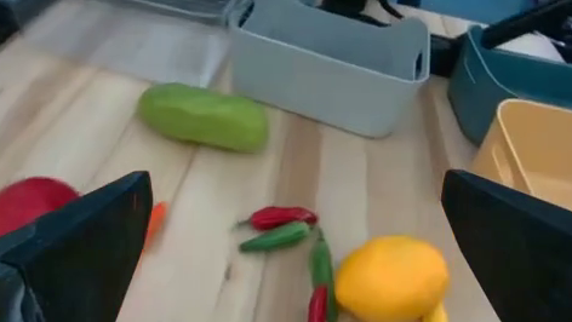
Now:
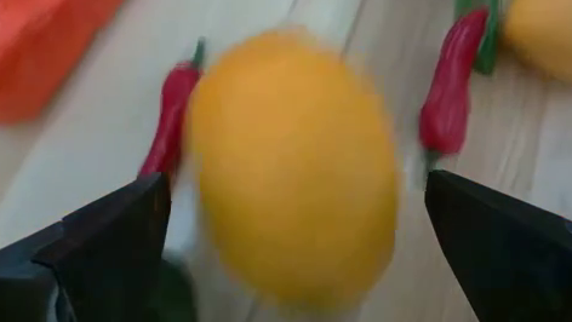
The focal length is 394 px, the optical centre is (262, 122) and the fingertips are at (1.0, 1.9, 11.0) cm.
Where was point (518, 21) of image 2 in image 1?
[340, 293]
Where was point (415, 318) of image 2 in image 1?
out of view
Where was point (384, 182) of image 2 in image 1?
out of view
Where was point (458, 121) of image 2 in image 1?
out of view
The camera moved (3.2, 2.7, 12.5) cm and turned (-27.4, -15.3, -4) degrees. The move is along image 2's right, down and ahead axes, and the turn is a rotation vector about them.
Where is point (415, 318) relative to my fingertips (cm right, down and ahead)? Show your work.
Same point in image 1: out of view, so can't triangulate
Estimated depth ~ 12.4 cm
Right of the camera = (x - centre x) * depth / focal length = (415 - 262) * 12.4 / 394 = 4.8 cm
Down from the camera = (y - centre y) * depth / focal length = (318 - 122) * 12.4 / 394 = 6.2 cm
Offset = (right, down, depth) - fingertips = (4.8, 6.2, 12.4) - (1.0, 1.9, 11.0) = (3.8, 4.3, 1.4) cm
Between the fingers? no
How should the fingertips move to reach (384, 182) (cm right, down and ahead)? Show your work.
Same point in image 1: out of view, so can't triangulate
Estimated depth ~ 10.2 cm
Right of the camera = (x - centre x) * depth / focal length = (384 - 262) * 10.2 / 394 = 3.2 cm
Down from the camera = (y - centre y) * depth / focal length = (182 - 122) * 10.2 / 394 = 1.6 cm
Offset = (right, down, depth) - fingertips = (3.2, 1.6, 10.2) - (1.0, 1.9, 11.0) = (2.2, -0.3, -0.8) cm
Between the fingers? maybe
